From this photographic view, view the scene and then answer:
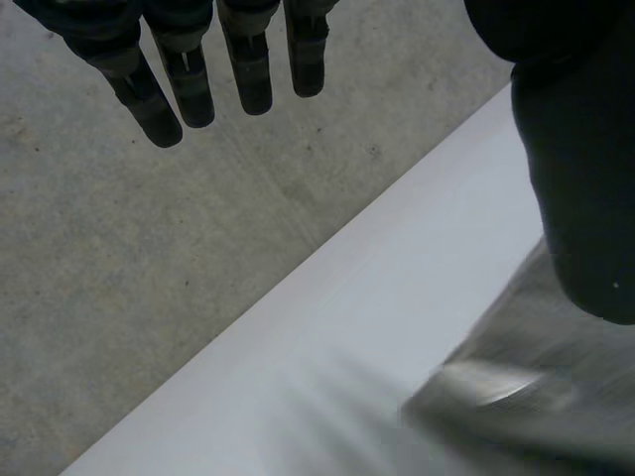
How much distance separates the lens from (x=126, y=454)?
1.571 ft

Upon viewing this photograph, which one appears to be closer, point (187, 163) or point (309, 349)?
point (309, 349)

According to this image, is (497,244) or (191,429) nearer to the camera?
(497,244)

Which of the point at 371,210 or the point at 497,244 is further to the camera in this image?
the point at 371,210

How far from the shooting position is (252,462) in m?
0.32

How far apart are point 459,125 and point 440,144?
0.09m

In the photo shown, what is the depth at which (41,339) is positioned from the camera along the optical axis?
21.16 inches

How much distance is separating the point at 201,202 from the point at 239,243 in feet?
0.29

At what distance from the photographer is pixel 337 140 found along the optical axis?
0.72 metres

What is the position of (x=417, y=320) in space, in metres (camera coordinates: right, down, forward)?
(0.085, 0.069, 0.336)

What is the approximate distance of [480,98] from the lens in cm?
87.0

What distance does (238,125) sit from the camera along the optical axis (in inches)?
25.46

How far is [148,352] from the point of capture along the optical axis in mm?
596

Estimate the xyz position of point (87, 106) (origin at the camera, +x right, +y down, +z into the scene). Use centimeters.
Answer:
(-33.1, -19.4, 55.4)

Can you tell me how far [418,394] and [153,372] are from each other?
0.47 meters

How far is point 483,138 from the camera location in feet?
2.16

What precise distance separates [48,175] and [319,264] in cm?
40.9
